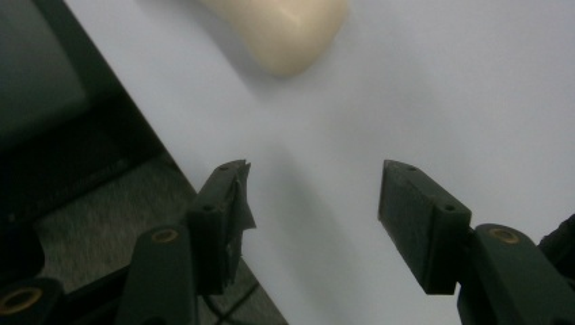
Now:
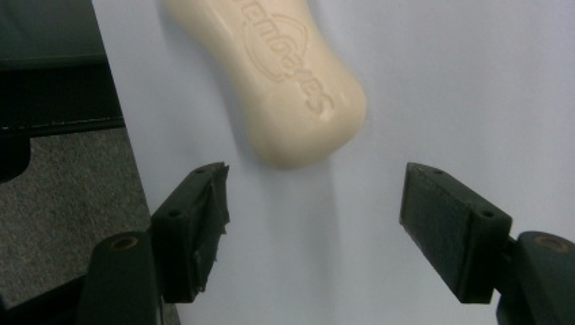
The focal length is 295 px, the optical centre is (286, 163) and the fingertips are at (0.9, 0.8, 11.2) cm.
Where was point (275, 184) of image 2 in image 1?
[281, 102]
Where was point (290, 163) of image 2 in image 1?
[290, 66]
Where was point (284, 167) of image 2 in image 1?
[283, 75]
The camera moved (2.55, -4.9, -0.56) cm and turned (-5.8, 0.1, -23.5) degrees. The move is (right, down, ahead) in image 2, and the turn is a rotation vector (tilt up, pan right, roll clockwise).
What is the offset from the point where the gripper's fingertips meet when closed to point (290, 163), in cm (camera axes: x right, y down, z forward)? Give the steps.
In image 1: (290, 66)
Lens distortion: small
Without the rotation = (290, 66) rotated by (5.8, -0.1, 23.5) degrees = (336, 43)
Disparity in y = 43 - 163 = -120 px
Pixels from centre = 43 - 163 = -120 px
Depth = (focal length * move down - pixels from centre * move ahead) / disparity = (295 * (-4.9) - (-120) * (-0.56)) / (-120) = (-1445.5 - 67.2) / (-120) = -1512.7 / (-120) = 12.6 cm
Right of the camera = (x - centre x) * depth / focal length = (290 - 286) * 12.6 / 295 = 0.2 cm
Down from the camera = (y - centre y) * depth / focal length = (163 - 163) * 12.6 / 295 = 0.0 cm
Offset = (right, down, depth) - fingertips = (0.2, 0.0, 12.6) - (0.9, 0.8, 11.2) = (-0.7, -0.8, 1.4) cm
Would the fingertips close on that exact spot? no
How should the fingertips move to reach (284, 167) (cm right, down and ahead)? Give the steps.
In image 1: (283, 75)
Lens distortion: small
Without the rotation = (283, 75) rotated by (5.8, -0.1, 23.5) degrees = (325, 49)
Disparity in y = 49 - 167 = -118 px
Pixels from centre = 49 - 163 = -114 px
Depth = (focal length * move down - pixels from centre * move ahead) / disparity = (295 * (-4.9) - (-114) * (-0.56)) / (-118) = (-1445.5 - 63.84) / (-118) = -1509.34 / (-118) = 12.8 cm
Right of the camera = (x - centre x) * depth / focal length = (284 - 286) * 12.8 / 295 = -0.1 cm
Down from the camera = (y - centre y) * depth / focal length = (167 - 163) * 12.8 / 295 = 0.2 cm
Offset = (right, down, depth) - fingertips = (-0.1, 0.2, 12.8) - (0.9, 0.8, 11.2) = (-1.0, -0.6, 1.6) cm
Would the fingertips close on that exact spot? no
